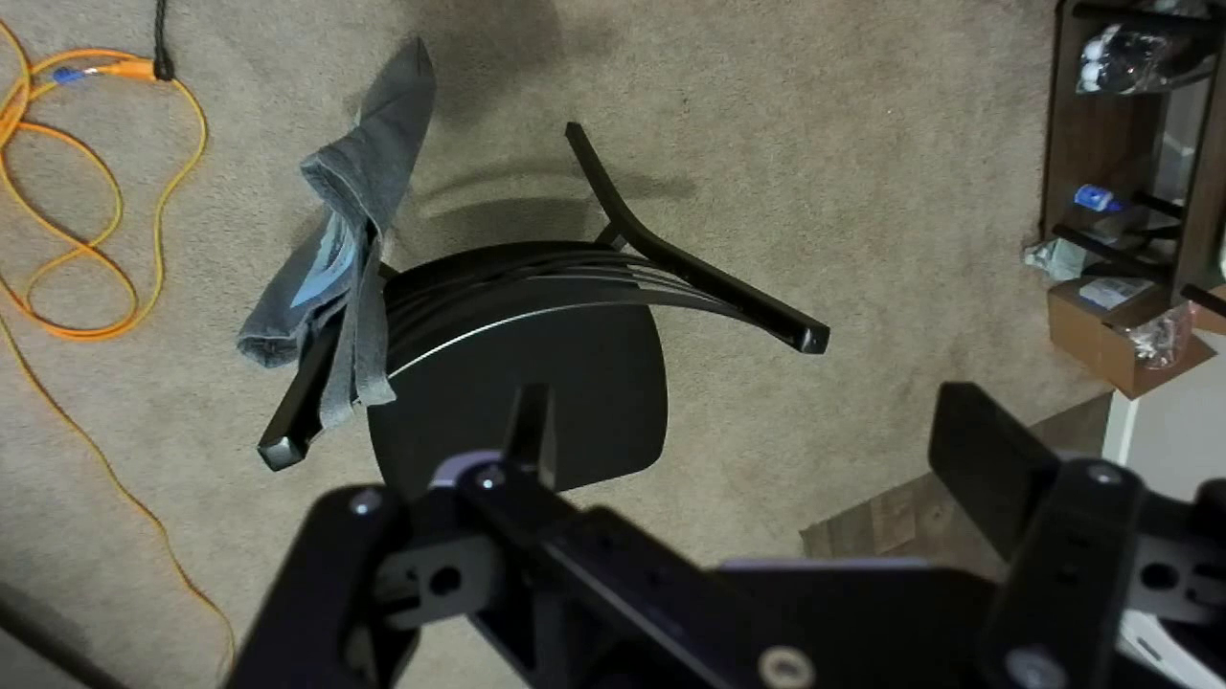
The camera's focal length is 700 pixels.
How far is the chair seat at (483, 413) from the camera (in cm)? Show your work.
Real size ≈ 44.9 cm
Edges: (371, 434), (666, 381)
Size in pixels = √((666 − 371)² + (434 − 381)²) = 300 px
Depth = focal length × real size ÷ size in pixels = 700 × 44.9 ÷ 300 = 104.8 cm
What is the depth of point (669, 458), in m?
1.862
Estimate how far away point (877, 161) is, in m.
1.574
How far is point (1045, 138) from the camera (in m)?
1.674
